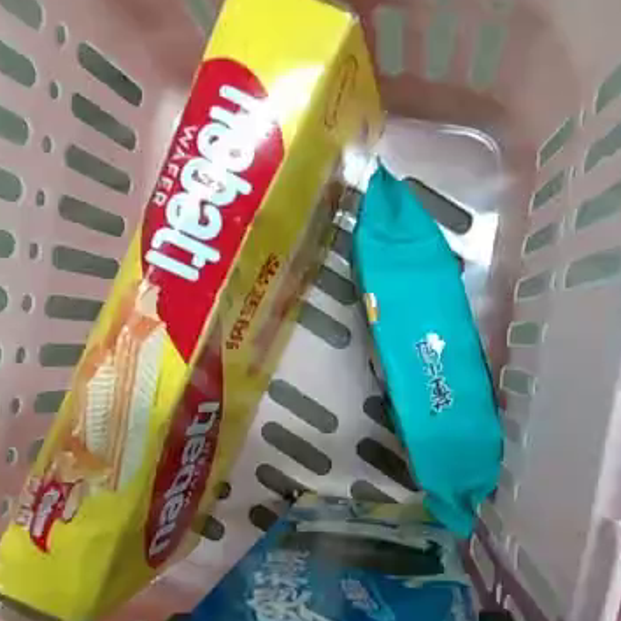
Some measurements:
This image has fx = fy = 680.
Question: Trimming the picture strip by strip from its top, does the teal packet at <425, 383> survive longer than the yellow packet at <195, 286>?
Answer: yes

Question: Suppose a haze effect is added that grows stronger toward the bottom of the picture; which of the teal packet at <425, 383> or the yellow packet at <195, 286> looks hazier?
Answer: the teal packet

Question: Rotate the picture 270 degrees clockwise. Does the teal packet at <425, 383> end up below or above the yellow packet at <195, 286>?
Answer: above

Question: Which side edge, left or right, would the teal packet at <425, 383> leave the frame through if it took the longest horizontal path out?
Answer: left

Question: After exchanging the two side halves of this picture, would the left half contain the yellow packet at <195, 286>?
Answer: no

